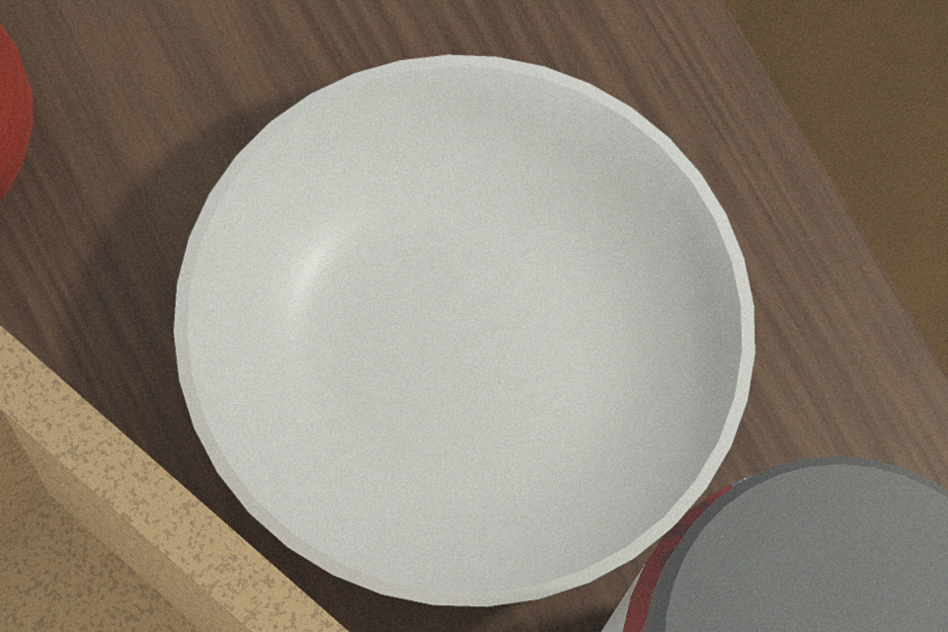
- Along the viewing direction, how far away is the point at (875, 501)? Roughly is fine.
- 36 cm
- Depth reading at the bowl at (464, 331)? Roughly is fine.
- 50 cm
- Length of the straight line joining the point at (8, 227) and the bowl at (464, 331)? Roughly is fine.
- 11 cm
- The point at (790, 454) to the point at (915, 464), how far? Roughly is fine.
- 3 cm
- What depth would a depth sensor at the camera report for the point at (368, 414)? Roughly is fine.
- 49 cm
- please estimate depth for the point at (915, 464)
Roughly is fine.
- 50 cm
